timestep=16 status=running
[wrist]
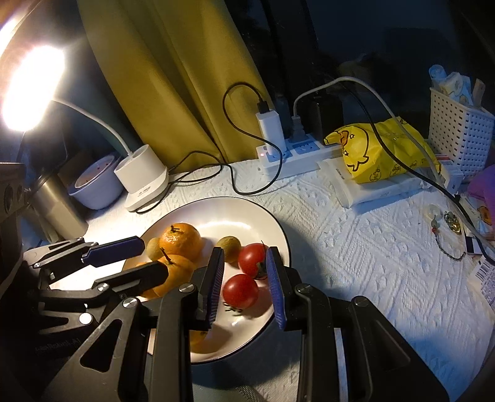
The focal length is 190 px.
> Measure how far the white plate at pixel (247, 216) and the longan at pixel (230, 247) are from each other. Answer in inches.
1.7 inches
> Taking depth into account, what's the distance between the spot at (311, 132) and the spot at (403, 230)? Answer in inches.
7.6 inches
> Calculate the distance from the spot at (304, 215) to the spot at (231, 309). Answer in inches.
4.8 inches
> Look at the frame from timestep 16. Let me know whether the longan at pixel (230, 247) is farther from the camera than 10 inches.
Nope
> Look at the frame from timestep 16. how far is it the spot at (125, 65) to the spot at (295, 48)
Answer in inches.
10.8 inches
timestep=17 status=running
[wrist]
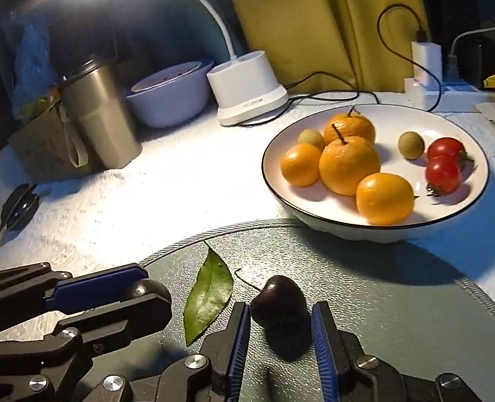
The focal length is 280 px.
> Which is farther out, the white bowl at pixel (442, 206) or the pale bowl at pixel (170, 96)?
The pale bowl
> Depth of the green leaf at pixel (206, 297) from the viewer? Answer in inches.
6.4 inches
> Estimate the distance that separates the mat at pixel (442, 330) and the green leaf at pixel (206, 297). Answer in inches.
5.4 inches
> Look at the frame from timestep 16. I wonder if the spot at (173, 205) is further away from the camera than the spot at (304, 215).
Yep
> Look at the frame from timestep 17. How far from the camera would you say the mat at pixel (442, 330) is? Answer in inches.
4.0 inches
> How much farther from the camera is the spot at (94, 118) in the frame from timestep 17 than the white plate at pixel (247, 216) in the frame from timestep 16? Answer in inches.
4.9 inches
